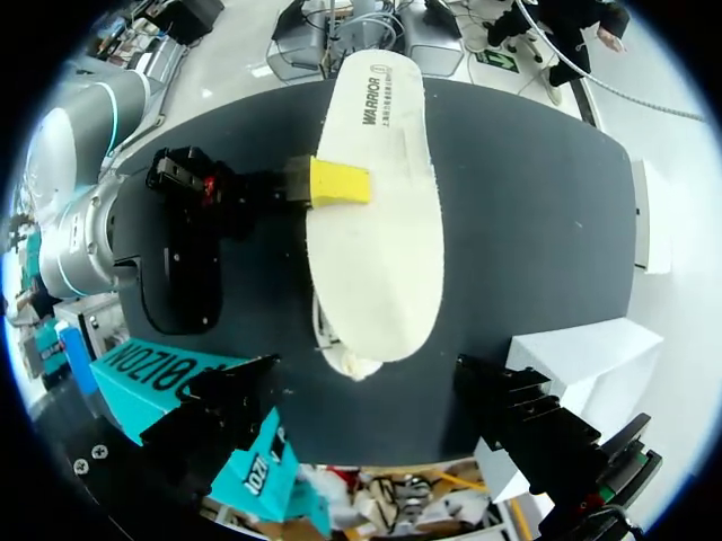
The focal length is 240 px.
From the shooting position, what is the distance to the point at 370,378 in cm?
32.7

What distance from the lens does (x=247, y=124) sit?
0.840 ft

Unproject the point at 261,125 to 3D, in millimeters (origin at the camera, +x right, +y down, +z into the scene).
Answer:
(-146, -209, 257)

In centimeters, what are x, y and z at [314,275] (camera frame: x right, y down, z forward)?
(-3.1, -0.1, 13.6)

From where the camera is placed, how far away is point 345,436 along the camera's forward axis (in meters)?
0.356

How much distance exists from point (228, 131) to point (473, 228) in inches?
14.65

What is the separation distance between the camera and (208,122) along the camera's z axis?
25.2cm

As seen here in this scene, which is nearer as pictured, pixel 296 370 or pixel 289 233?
pixel 289 233

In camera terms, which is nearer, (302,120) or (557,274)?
(302,120)

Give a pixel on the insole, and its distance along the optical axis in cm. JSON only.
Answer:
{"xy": [377, 237], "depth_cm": 13.8}

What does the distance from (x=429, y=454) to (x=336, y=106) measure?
0.546 m

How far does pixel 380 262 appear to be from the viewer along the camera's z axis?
13.9cm

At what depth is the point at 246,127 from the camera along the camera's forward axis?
0.844 feet

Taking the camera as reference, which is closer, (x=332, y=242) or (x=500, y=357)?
(x=332, y=242)

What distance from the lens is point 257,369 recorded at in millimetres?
84

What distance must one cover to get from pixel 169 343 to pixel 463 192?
0.558m

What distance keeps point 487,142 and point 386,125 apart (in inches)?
8.16

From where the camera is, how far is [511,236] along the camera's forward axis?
0.921ft
